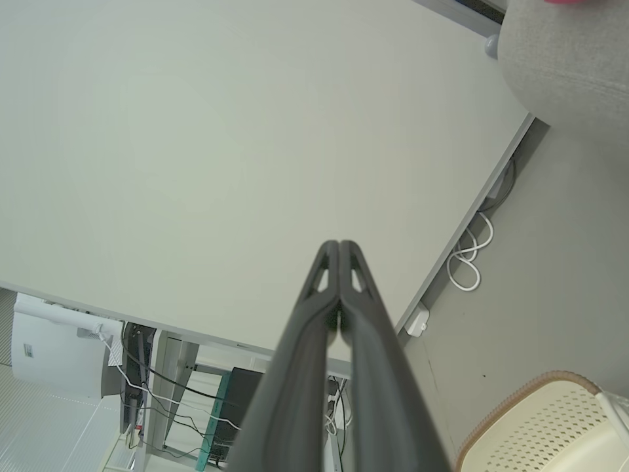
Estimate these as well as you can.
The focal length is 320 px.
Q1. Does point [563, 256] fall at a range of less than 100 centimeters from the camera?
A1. Yes

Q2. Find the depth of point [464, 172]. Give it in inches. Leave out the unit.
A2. 29

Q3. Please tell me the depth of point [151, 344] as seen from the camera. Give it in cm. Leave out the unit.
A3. 121

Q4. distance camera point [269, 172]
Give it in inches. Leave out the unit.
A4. 29

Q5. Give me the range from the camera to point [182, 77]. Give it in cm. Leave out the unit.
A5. 64

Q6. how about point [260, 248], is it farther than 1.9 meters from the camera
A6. No

